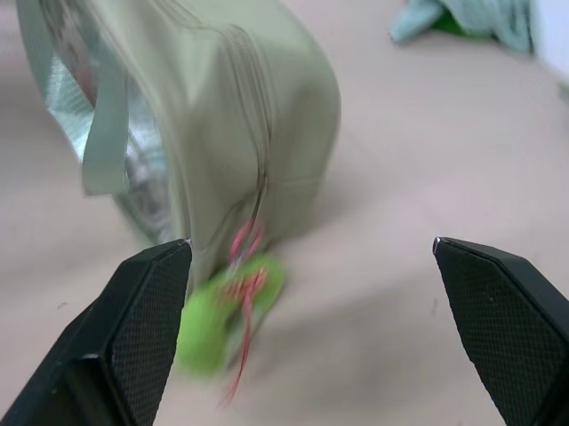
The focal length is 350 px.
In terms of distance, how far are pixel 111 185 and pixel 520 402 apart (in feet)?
0.638

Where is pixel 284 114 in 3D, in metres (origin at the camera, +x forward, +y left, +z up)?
(0.165, -0.001, 0.047)

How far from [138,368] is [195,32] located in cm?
12.5

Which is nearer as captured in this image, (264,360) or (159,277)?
(159,277)

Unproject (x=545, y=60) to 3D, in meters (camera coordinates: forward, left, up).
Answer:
(0.485, -0.368, 0.214)

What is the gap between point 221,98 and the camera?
0.141m

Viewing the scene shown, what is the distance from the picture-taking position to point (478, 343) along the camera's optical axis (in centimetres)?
8.1

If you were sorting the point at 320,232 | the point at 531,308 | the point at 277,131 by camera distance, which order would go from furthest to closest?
the point at 320,232 → the point at 277,131 → the point at 531,308

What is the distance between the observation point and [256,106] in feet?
0.506

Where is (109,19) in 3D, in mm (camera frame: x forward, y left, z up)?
(128, 63, 72)

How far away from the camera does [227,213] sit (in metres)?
0.172

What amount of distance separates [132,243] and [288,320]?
11.6 centimetres

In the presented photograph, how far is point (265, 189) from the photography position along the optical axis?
0.184 meters

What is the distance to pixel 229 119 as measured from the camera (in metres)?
0.147

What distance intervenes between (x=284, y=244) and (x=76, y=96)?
0.532ft

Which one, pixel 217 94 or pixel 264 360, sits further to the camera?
pixel 264 360

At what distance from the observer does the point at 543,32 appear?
0.473 m

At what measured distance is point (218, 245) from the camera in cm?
17.7

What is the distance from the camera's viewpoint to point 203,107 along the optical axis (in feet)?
0.443

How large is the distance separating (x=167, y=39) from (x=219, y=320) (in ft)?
0.421

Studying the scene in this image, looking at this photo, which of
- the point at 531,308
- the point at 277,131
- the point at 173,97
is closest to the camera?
the point at 531,308

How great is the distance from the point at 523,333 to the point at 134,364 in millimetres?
73

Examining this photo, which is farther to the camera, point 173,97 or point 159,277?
point 173,97
